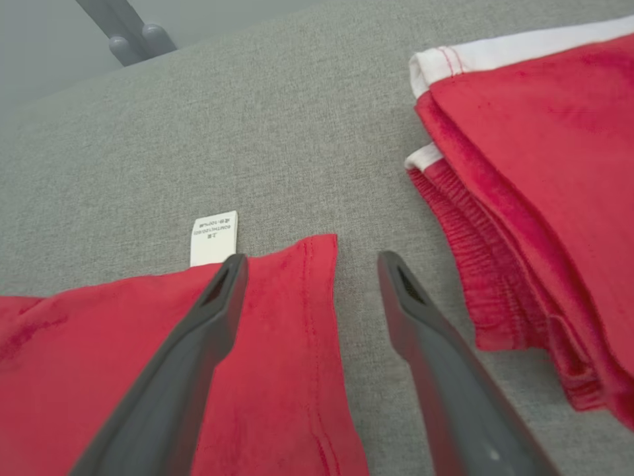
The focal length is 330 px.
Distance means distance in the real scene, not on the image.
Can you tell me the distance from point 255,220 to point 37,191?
186 mm

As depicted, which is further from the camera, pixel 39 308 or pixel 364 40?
pixel 364 40

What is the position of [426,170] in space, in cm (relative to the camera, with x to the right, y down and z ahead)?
(4.9, -3.0, 14.7)

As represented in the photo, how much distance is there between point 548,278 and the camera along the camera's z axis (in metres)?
0.101

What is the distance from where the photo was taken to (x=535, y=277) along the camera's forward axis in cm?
10.6

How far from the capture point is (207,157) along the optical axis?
8.27 inches

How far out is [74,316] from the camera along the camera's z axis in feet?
0.559

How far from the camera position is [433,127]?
0.143m

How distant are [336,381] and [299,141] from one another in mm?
138

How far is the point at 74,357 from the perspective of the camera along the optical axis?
0.530 ft

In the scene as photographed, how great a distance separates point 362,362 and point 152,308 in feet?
0.357

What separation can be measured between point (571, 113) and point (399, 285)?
4.60 inches

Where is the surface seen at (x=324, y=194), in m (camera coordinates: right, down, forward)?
(0.004, -0.025, 0.184)

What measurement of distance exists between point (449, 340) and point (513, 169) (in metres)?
0.073

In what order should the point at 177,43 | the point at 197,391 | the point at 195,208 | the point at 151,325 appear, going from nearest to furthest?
the point at 197,391, the point at 151,325, the point at 195,208, the point at 177,43

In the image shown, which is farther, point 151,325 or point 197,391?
point 151,325

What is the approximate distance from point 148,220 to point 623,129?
9.74 inches

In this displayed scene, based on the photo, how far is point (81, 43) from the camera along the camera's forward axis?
534mm

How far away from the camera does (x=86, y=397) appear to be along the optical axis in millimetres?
152

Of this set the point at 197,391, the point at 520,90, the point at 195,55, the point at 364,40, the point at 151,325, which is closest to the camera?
the point at 197,391

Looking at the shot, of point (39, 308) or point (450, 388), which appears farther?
point (39, 308)

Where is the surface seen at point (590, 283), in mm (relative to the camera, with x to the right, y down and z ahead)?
(78, 13, 95)

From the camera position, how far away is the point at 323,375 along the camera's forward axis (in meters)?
0.142
